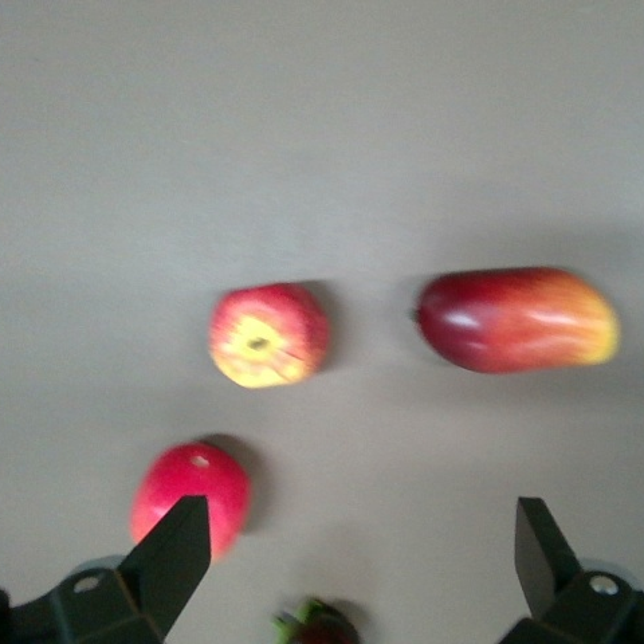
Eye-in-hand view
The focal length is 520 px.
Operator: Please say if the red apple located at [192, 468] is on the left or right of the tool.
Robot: I'm going with left.
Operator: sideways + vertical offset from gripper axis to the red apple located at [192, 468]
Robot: Move 121 millimetres to the left and 44 millimetres down.
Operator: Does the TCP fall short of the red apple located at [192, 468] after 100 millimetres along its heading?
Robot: Yes
